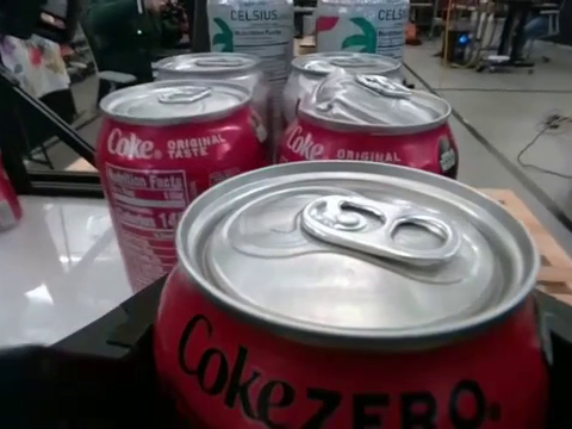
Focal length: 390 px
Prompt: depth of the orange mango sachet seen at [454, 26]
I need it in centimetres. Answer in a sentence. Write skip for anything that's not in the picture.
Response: skip

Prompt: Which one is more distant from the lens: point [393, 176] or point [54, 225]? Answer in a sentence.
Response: Point [54, 225] is more distant.

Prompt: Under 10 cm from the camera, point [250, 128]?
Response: No

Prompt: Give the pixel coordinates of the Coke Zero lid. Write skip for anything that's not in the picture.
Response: [356, 249]

